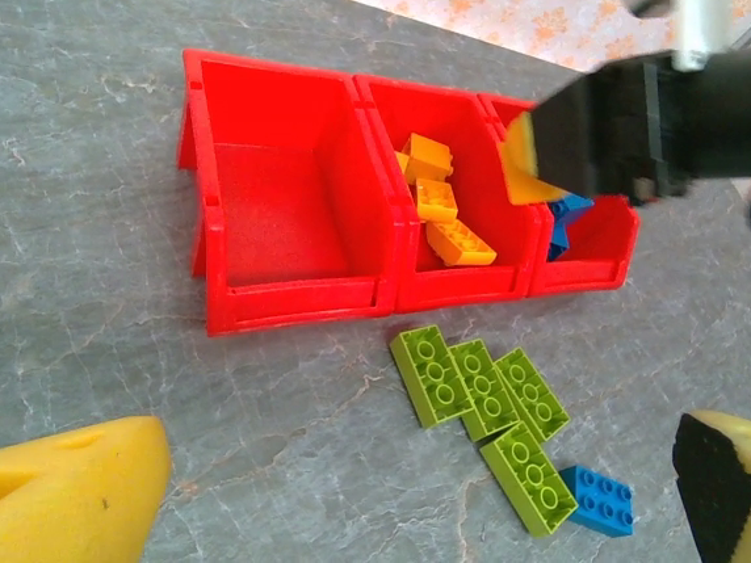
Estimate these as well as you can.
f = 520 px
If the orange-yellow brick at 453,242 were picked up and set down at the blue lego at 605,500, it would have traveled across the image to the right.
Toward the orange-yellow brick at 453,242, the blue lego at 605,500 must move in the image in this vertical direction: up.
